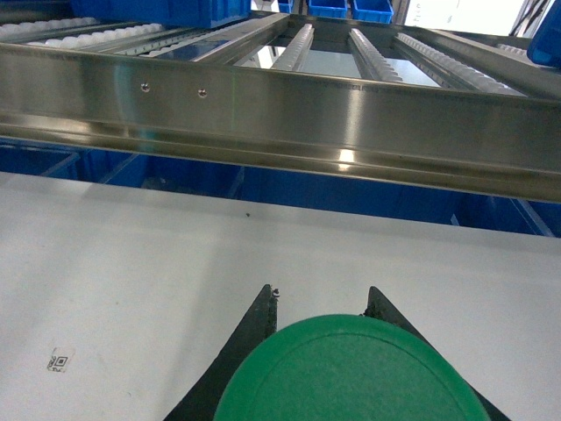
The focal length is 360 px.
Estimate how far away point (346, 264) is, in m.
0.391
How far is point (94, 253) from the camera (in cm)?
37.7
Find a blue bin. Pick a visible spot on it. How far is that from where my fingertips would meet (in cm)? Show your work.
Where the fingertips would meet: at (318, 300), depth ≈ 10.1 cm
Blue bin: at (199, 13), depth ≈ 76.6 cm
Forward = object depth - fingertip depth = 76.6 - 10.1 = 66.5 cm
Right of the fingertips ≈ -20.1 cm
Down from the fingertips ≈ -47.4 cm
Straight-line distance = √(forward² + right² + down²) = √(66.5² + (-20.1)² + (-47.4)²) = 84.1 cm
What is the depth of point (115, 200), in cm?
44.1
